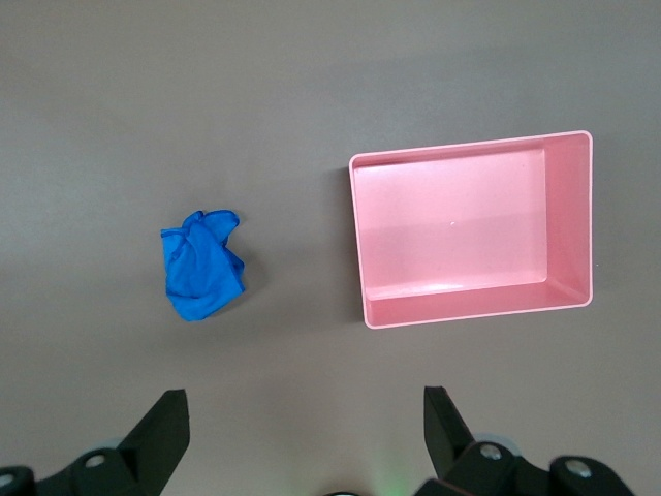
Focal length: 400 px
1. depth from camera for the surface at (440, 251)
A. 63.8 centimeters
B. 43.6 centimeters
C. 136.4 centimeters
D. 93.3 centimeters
A.
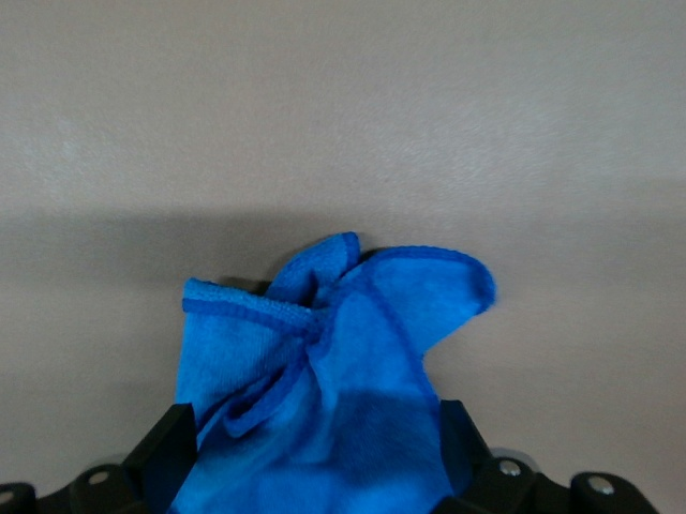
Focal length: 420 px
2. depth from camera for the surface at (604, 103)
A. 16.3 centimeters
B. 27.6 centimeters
A.
